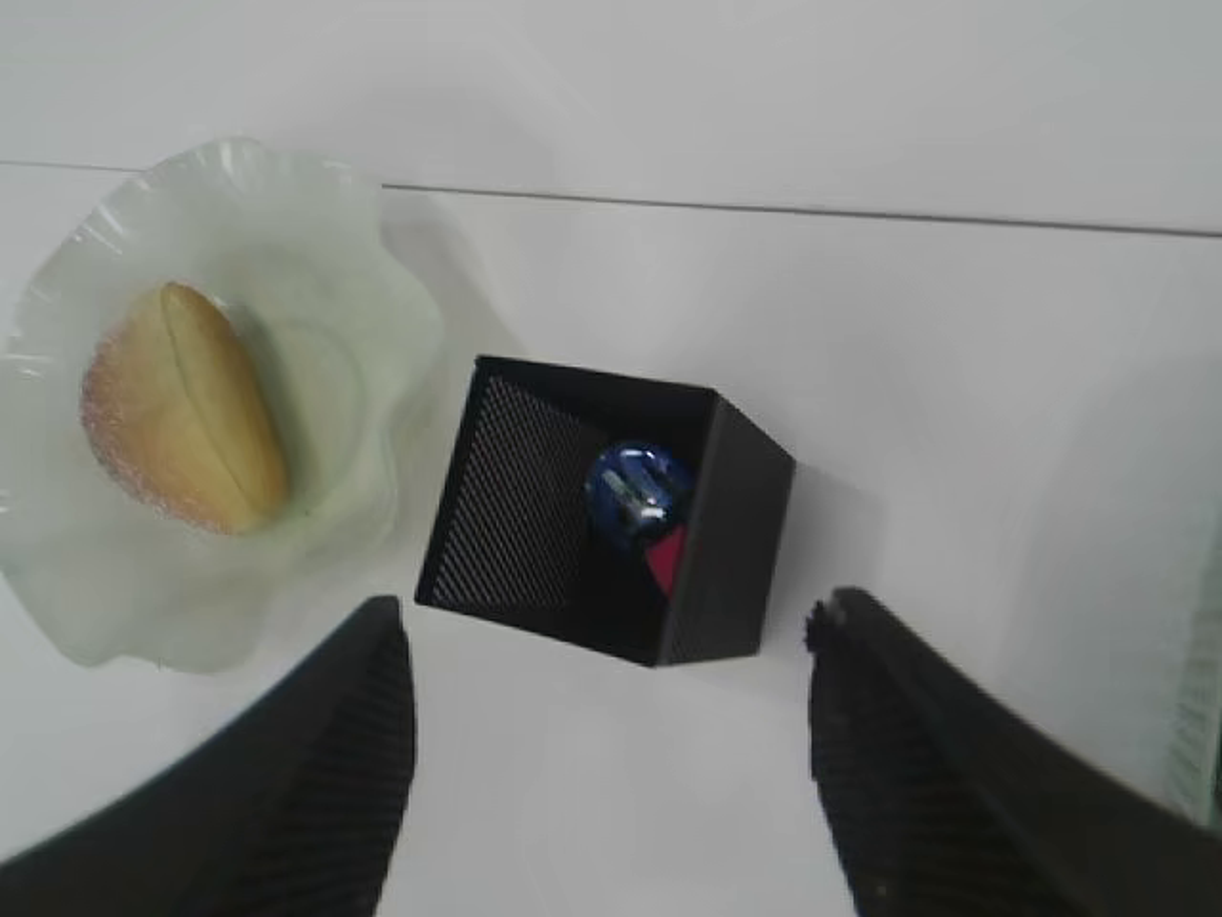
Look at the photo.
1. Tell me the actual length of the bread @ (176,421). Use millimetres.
It's 100 mm long.
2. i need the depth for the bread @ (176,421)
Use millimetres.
It's 372 mm away.
